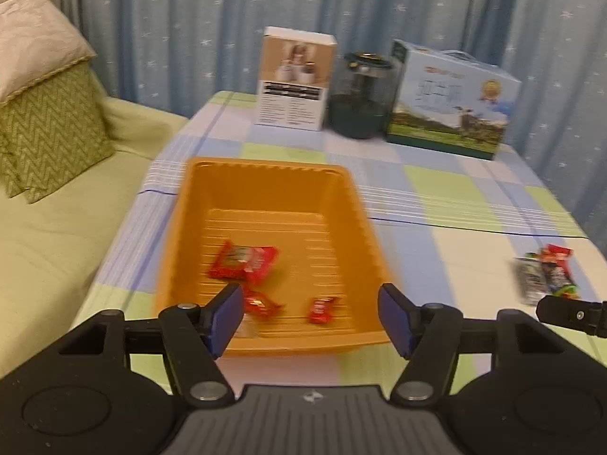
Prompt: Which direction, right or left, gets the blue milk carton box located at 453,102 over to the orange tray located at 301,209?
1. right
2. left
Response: 2

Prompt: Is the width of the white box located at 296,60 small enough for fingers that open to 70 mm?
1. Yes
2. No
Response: 2

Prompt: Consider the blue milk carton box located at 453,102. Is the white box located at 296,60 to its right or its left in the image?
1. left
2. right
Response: 1

